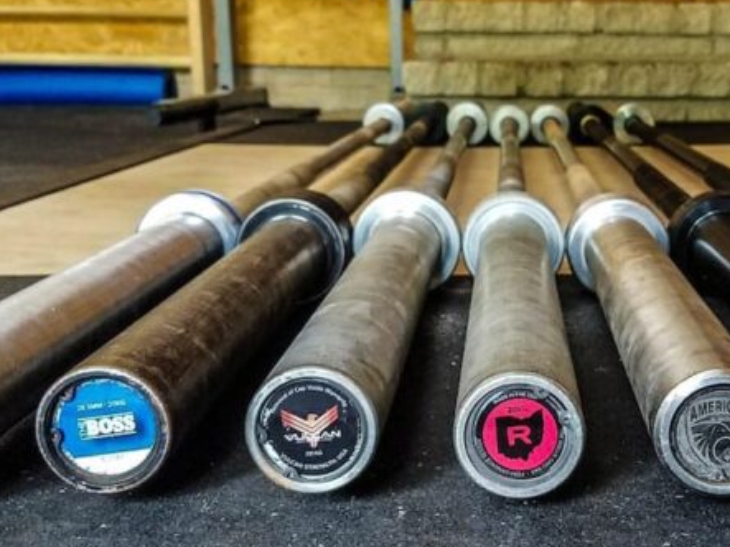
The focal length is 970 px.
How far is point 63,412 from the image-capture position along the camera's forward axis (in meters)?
0.70

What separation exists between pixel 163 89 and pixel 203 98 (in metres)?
1.40

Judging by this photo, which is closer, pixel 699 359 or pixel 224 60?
pixel 699 359

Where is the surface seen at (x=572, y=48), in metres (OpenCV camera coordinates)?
(0.94, -1.03, 4.33)

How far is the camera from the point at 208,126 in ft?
12.1

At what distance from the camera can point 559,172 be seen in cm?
239

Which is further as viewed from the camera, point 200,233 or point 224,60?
point 224,60

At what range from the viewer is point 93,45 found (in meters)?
5.46

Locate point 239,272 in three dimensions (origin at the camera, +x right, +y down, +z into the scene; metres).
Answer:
(-0.11, 0.00, 0.93)

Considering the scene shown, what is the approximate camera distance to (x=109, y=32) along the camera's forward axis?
5.43 m

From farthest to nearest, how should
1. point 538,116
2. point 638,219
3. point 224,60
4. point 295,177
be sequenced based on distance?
point 224,60, point 538,116, point 295,177, point 638,219

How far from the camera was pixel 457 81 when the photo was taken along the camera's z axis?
13.4 ft

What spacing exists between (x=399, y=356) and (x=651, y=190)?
39.1 inches

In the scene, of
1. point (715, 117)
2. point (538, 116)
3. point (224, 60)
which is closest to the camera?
point (538, 116)

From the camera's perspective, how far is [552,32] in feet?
14.3

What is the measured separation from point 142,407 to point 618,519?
1.09 ft

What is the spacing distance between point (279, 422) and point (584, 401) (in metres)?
0.31

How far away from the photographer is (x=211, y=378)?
76 centimetres

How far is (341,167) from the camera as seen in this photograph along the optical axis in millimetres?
2133

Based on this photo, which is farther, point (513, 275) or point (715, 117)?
point (715, 117)

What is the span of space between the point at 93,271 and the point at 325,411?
380 millimetres

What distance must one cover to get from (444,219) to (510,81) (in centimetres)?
303

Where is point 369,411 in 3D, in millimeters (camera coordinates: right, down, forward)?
(5, 94, 674)
